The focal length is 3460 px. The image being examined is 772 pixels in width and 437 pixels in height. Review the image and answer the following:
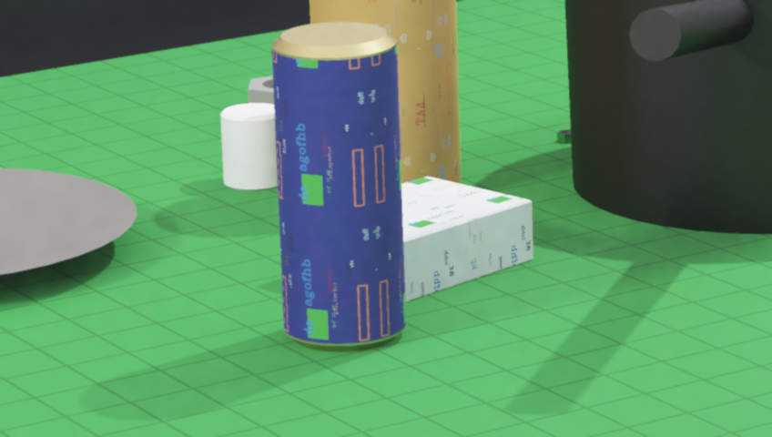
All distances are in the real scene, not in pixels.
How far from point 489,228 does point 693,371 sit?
0.550 ft

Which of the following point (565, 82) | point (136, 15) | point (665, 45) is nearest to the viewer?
point (665, 45)

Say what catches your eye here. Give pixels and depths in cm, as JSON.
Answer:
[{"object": "cylinder", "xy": [248, 147], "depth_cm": 171.9}]

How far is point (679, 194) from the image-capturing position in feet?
5.359

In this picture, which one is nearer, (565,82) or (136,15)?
(565,82)

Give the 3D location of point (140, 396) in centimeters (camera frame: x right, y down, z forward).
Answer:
(-10.1, 7.4, 143.0)

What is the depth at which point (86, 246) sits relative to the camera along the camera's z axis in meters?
1.590

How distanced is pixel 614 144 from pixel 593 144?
0.019 meters

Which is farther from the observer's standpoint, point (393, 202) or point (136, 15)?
point (136, 15)

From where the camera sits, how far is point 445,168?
5.541 feet

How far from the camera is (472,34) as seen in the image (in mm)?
2042

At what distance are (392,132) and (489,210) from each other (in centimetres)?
12.6

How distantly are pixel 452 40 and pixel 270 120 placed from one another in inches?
4.11

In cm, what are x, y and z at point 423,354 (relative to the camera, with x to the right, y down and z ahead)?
(1.6, 5.8, 147.0)

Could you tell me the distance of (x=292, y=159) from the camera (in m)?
1.457

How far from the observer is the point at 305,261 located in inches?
57.73

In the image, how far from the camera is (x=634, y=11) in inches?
63.82

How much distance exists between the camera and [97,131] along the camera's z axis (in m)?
1.851
